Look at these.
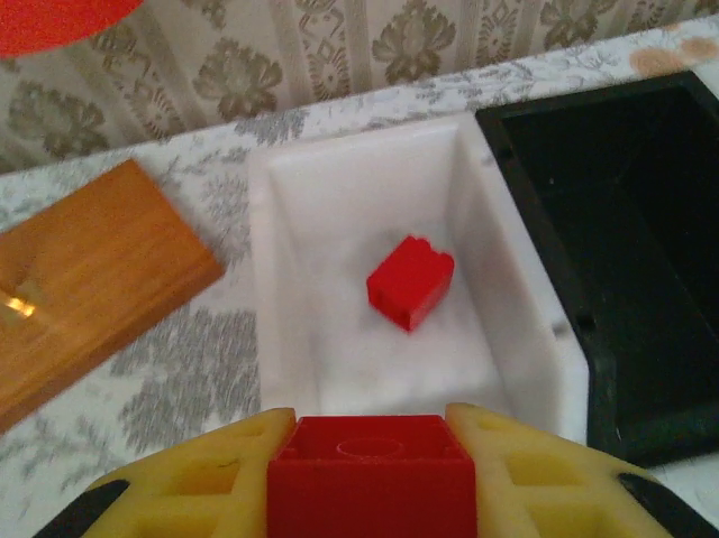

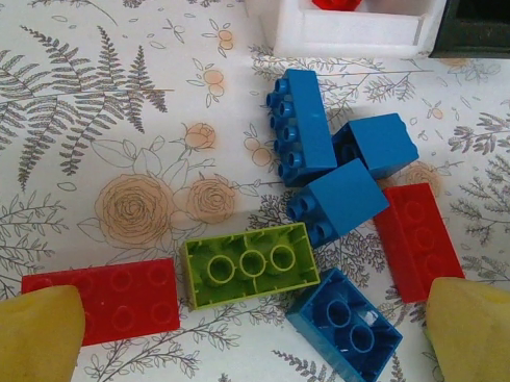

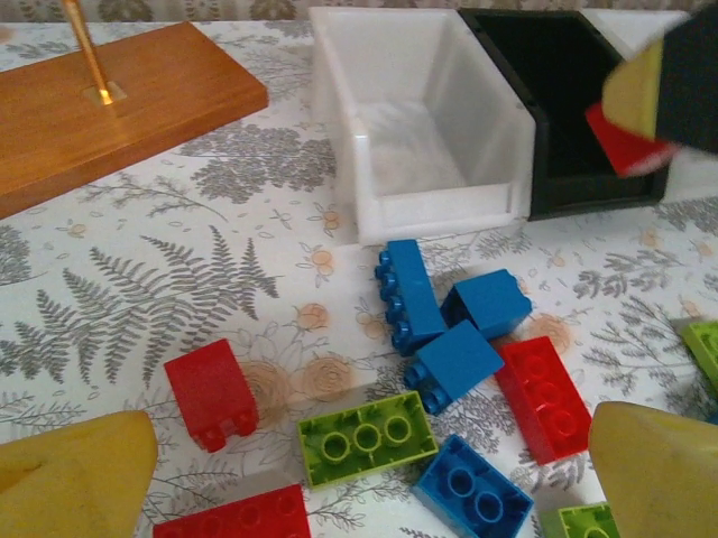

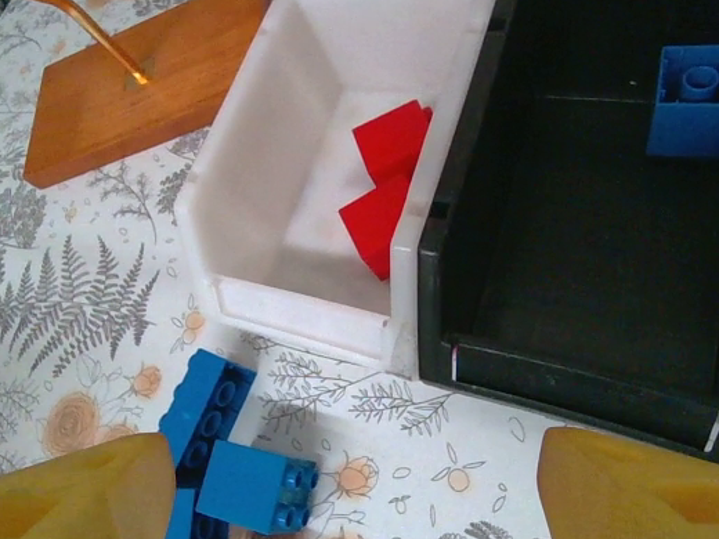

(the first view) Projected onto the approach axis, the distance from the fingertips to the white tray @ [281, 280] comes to 107 mm.
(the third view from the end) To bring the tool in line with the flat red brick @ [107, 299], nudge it left.
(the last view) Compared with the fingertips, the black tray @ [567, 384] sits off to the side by 80 mm to the right.
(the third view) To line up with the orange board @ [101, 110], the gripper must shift left.
